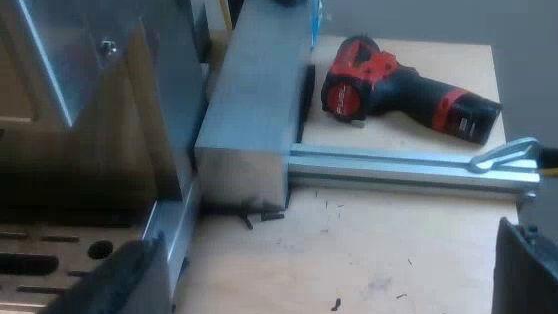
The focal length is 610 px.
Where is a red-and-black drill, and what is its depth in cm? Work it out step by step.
Pixel: (367, 81)
Edge pixels: (331, 67), (482, 143)
Size in pixels = sqrt((482 - 331)**2 + (143 - 67)**2) = 169 px
Actual size ~ 18.1 cm
Distance from the camera = focal length * actual size / size in pixels = 610 * 18.1 / 169 = 65.3 cm
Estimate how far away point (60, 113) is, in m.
0.307
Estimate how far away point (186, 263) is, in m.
0.543
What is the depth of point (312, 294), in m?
0.525
